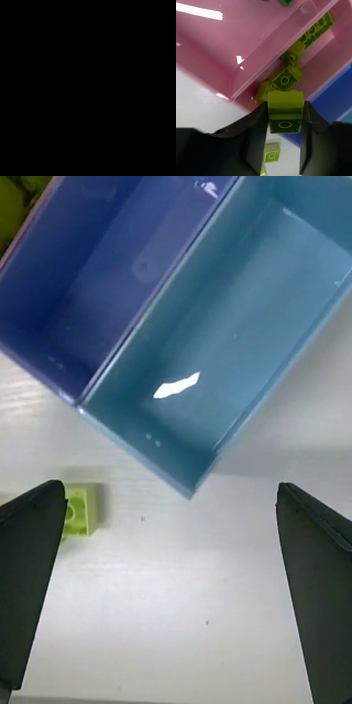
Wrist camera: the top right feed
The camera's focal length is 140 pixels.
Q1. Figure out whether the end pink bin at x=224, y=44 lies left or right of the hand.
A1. The end pink bin at x=224, y=44 is positioned to the gripper's left.

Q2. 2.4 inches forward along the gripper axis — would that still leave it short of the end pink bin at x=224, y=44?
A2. Yes

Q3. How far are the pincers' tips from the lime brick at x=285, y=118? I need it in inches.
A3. The lime brick at x=285, y=118 sits 0.9 inches from the gripper's fingertips.

